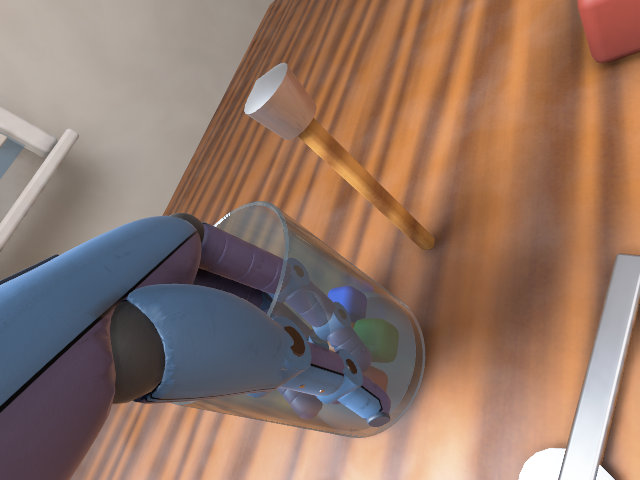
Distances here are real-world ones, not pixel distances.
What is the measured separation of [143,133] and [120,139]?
0.264 ft

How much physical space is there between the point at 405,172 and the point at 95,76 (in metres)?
1.236

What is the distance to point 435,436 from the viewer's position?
192 mm

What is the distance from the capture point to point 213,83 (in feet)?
4.759

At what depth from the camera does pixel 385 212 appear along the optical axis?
0.220 metres

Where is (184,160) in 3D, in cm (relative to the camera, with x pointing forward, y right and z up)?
(133.2, -49.3, 28.9)

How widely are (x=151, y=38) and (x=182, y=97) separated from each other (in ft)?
0.697

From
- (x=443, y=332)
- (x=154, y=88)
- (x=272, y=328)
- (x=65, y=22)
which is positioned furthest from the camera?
(x=154, y=88)

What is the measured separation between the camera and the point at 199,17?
4.708 ft

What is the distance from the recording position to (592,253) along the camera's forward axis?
183mm

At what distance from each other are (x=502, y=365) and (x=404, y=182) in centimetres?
16.0

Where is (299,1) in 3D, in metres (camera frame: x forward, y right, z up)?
(0.785, -0.044, 0.512)

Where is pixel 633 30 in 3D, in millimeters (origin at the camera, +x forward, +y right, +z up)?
(203, 174, 116)

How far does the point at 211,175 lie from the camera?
0.631 meters

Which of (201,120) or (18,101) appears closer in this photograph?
(18,101)

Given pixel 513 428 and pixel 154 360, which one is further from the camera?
pixel 513 428

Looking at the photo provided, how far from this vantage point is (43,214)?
3.351 ft

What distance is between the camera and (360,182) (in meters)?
0.199

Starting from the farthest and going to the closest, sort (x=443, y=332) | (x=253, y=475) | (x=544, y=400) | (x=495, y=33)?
(x=495, y=33)
(x=253, y=475)
(x=443, y=332)
(x=544, y=400)

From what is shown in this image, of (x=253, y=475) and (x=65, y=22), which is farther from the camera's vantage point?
(x=65, y=22)

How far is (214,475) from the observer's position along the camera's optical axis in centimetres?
28.6

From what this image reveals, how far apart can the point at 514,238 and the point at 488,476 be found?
0.124 meters

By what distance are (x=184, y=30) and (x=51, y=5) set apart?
42.3cm
